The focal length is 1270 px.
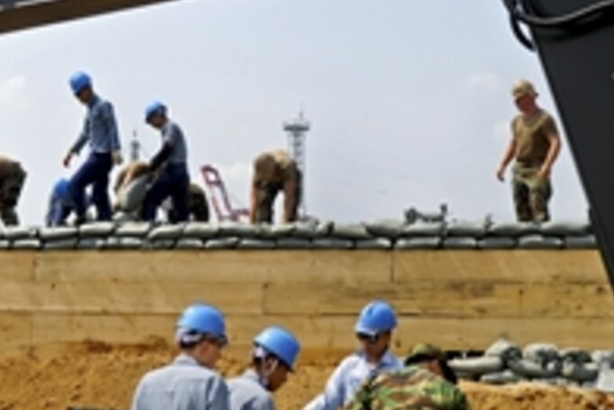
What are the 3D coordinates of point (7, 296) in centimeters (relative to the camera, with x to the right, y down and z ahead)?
(-316, 96, 1335)

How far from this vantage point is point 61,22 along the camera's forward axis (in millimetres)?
6341

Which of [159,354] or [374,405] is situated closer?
[374,405]

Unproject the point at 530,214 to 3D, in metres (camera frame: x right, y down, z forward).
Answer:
(2.18, 0.09, 12.42)

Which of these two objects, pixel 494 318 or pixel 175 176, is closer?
pixel 494 318

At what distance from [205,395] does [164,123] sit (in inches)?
324

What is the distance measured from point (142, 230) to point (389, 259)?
105 inches

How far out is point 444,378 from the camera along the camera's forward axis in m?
6.13

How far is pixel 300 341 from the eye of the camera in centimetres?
1203

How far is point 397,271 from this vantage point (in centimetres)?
1181

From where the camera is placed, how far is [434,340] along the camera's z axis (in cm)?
1164

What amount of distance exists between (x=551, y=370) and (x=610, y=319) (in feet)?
2.34

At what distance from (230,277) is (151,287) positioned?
908 millimetres

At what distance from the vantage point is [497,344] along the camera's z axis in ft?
37.0

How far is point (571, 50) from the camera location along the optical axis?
5.22 m

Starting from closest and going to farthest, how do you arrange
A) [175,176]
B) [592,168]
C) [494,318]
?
[592,168] → [494,318] → [175,176]

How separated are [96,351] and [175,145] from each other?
2331 millimetres

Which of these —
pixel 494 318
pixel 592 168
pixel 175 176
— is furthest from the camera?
pixel 175 176

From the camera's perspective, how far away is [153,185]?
13.9 m

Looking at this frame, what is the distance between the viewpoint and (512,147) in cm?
1241

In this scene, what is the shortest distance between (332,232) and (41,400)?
133 inches

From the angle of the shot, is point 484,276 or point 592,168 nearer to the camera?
point 592,168

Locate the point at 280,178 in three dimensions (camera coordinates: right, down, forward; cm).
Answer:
(-30, -29, 1417)
